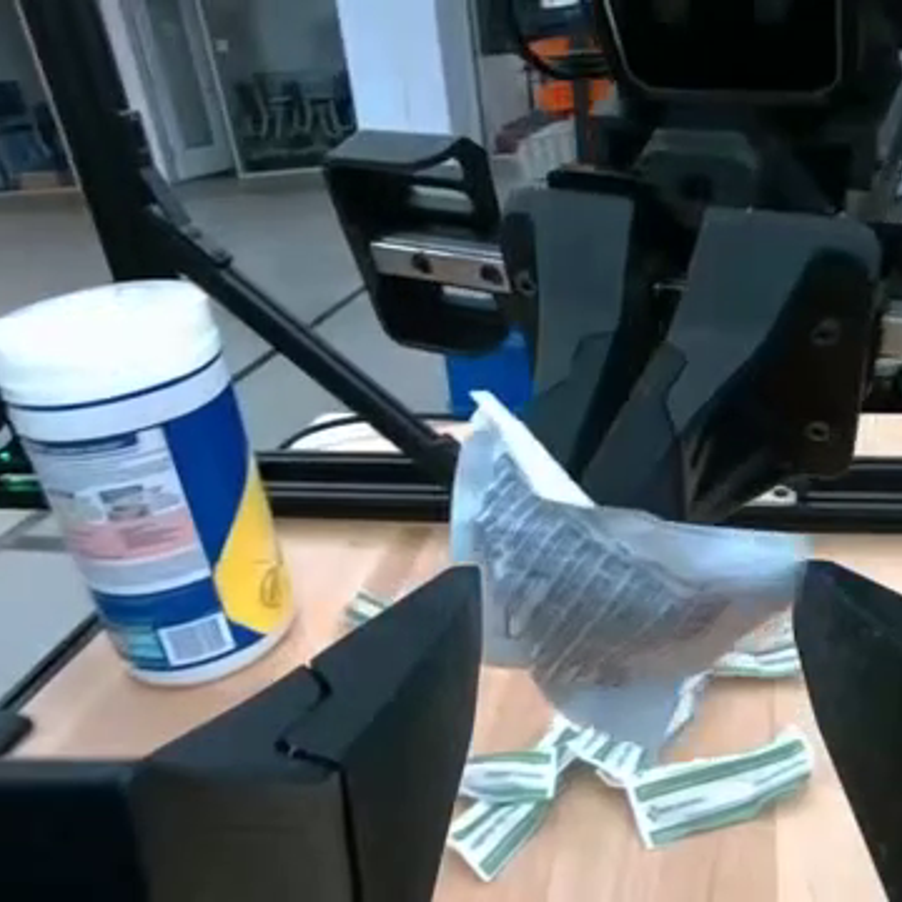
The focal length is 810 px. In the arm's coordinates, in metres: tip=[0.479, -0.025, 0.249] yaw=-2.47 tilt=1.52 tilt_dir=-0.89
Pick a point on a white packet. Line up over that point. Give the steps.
White packet: pixel (630, 592)
Spot straight below the gripper: (639, 668)
Gap right in the image: about 0.000 m
Gap up in the image: about 0.004 m
Image right, in the arm's axes = (cos(yaw), sin(yaw)) = (cos(-2.47), sin(-2.47)) = (-0.783, -0.622)
Image up, in the arm's axes = (-sin(yaw), cos(yaw)) = (0.622, -0.783)
Move = gap right * image right + gap up * image up = 0.000 * (-0.783, -0.622) + 0.004 * (0.622, -0.783) = (0.002, -0.003) m
Target = tip + move = (0.479, -0.025) + (0.002, -0.003) = (0.481, -0.028) m
Length of the move = sqrt(0.002^2 + (-0.003)^2) = 0.004 m
Lined up to begin with (within 0.02 m)? 0.004 < 0.02, so yes
